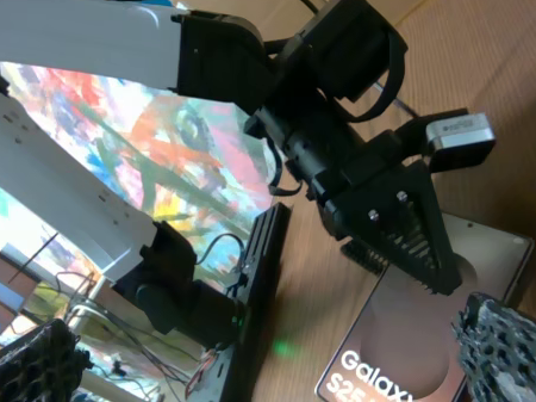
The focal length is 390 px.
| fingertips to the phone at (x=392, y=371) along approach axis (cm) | 12.9 |
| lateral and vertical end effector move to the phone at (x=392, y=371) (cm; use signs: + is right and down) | +10.0, +16.0 |
